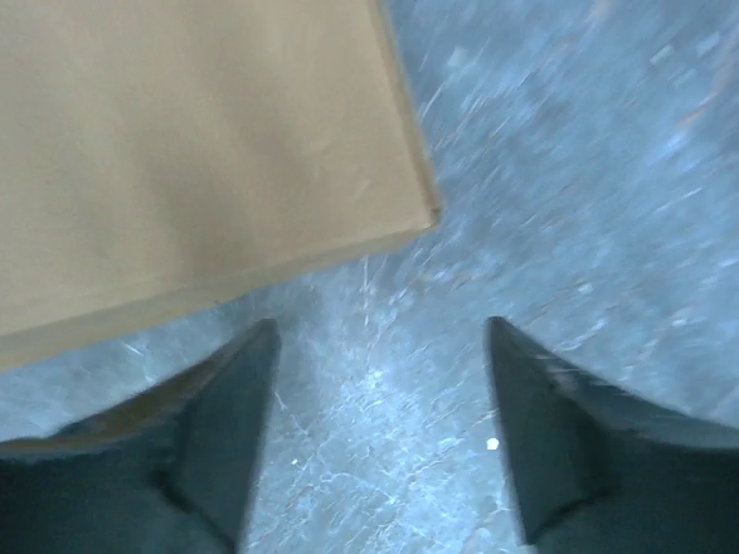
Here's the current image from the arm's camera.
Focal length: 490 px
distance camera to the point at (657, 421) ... 74 millimeters
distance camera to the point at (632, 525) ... 63 millimeters
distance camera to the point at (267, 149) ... 193 millimeters
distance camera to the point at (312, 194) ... 198 millimeters
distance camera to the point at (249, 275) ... 196 millimeters
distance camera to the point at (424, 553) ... 265 millimeters
